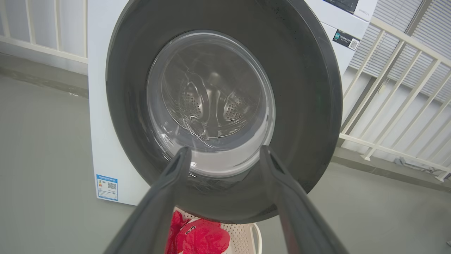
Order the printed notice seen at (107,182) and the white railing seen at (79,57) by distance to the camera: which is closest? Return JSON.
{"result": "printed notice"}
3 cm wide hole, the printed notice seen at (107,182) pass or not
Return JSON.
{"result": false}
